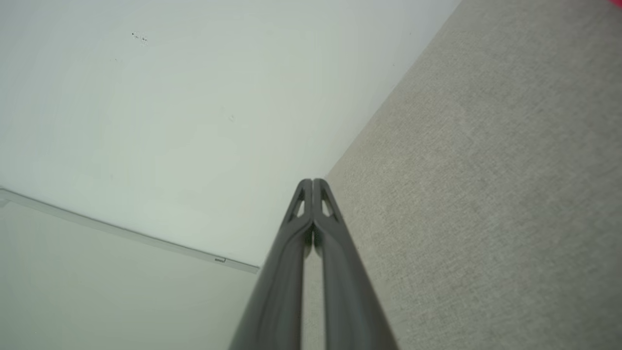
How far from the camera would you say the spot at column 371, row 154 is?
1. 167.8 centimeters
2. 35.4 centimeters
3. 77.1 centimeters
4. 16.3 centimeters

2.

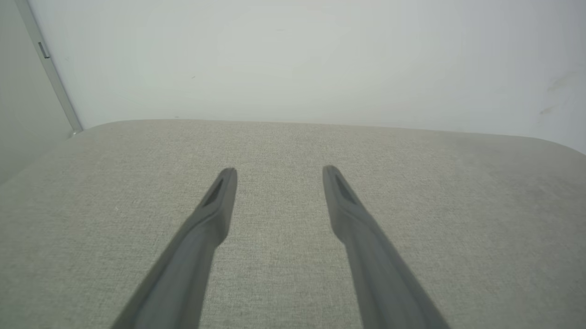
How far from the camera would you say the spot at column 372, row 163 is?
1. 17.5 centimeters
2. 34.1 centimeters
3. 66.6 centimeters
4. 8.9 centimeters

2.

